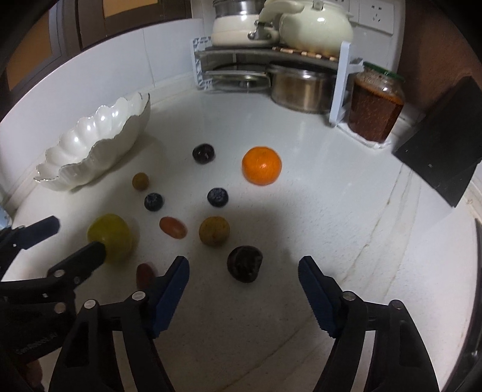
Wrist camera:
Estimate the dark fruit located at <245, 259>'s real width, not how big it looks in the image.
[A] 1.4 cm
[B] 2.5 cm
B
Depth check: which is nearer the camera, the white scalloped bowl or the dark fruit located at <245, 259>?
[A] the white scalloped bowl
[B] the dark fruit
B
